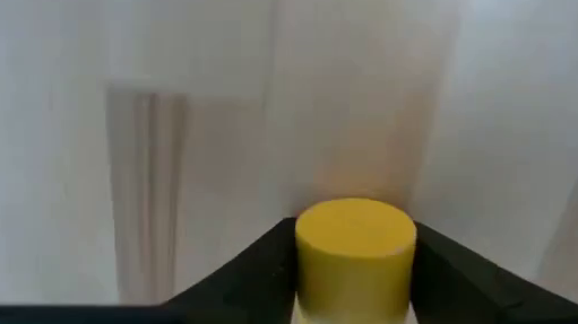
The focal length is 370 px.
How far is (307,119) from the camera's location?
0.331ft

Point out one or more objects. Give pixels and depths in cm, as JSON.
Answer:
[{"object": "yellow cylinder block", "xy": [356, 262], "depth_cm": 8.1}]

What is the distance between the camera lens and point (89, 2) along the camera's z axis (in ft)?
0.326

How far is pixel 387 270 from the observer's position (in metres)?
0.082

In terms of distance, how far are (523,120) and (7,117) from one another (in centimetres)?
14.6

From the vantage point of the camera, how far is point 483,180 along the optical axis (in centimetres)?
10.0

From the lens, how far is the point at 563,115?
0.091 m

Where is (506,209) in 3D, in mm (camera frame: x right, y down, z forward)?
(63, 14, 101)

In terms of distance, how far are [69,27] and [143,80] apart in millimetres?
23

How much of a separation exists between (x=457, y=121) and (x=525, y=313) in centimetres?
5.5

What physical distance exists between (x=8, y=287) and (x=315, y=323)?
11.3cm

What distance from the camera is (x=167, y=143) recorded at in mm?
109

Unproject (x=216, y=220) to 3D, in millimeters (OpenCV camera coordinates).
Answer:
(-22, 18, 115)

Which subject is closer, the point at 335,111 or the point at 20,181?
the point at 335,111

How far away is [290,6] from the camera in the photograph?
9.3cm

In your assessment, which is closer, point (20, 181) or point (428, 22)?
point (428, 22)

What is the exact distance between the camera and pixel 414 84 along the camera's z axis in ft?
0.309
